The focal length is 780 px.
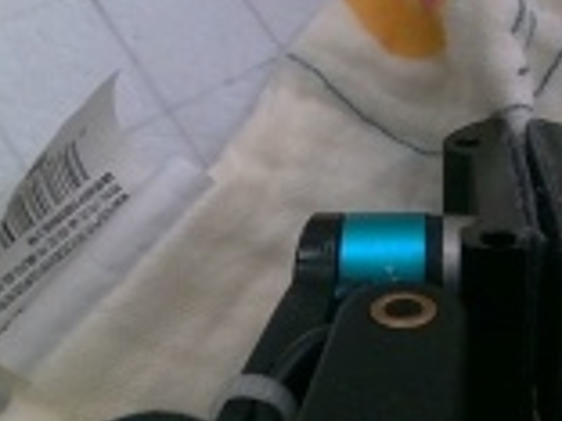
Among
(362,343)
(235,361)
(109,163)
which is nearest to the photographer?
(362,343)

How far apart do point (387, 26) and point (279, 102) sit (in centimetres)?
2.0

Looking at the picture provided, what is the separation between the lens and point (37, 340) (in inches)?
3.75

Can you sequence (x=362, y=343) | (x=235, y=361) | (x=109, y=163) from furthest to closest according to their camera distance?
(x=109, y=163)
(x=235, y=361)
(x=362, y=343)

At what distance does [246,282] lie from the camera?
0.315ft

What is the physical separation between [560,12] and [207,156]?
0.175 ft

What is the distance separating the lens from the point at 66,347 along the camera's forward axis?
9.1cm

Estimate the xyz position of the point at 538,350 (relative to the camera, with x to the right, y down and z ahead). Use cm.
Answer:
(2.5, 1.4, 7.5)

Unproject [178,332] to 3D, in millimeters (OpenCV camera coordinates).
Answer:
(-11, 13, 91)

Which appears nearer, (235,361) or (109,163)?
(235,361)

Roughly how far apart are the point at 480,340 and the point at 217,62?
2.50 inches

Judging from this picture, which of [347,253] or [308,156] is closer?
[347,253]

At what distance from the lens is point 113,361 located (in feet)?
0.289

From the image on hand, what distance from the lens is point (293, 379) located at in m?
0.069

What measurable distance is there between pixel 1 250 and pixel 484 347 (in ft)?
0.205

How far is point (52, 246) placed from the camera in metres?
0.104

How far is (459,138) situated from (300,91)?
29 millimetres

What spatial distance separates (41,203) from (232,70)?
1.27 inches

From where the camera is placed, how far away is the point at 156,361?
0.292 ft

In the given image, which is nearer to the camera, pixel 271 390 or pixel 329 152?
pixel 271 390

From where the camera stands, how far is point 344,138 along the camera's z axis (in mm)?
101

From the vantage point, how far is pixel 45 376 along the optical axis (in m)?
0.091

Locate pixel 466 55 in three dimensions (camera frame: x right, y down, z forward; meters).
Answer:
(0.025, -0.021, 0.100)
